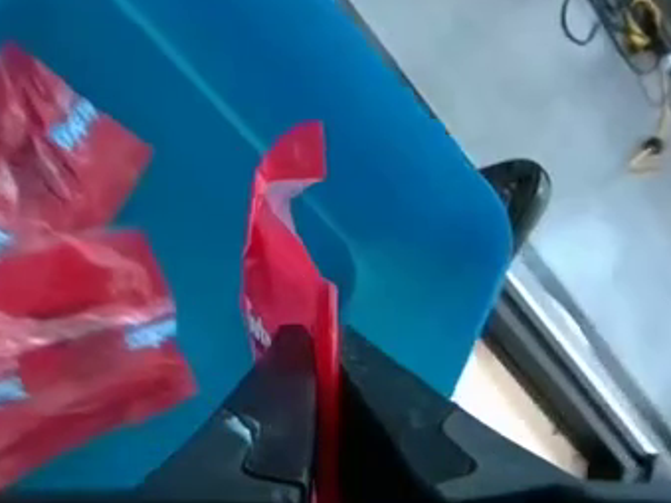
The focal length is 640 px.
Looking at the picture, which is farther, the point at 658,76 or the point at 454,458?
the point at 658,76

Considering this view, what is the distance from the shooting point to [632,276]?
216.3 centimetres

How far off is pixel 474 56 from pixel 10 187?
1879 mm

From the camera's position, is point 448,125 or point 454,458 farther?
point 448,125

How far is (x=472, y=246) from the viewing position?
22.8cm

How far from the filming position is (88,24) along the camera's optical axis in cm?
21.6

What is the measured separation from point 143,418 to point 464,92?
1.765m

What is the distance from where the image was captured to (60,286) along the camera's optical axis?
7.03 inches

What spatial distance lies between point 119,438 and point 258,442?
14.7 centimetres

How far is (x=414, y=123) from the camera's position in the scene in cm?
21.3

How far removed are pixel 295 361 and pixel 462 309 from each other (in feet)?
0.448

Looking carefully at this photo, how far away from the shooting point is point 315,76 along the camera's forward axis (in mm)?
215

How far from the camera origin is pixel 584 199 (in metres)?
2.097

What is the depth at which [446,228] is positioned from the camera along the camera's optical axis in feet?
0.766

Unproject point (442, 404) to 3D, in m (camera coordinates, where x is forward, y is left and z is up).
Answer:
(0.078, -0.012, -0.018)

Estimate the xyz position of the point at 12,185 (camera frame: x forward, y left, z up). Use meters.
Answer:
(0.178, 0.093, 0.019)

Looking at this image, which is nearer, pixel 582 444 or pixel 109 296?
pixel 109 296

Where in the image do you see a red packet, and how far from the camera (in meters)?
(291, 301), 0.111 meters
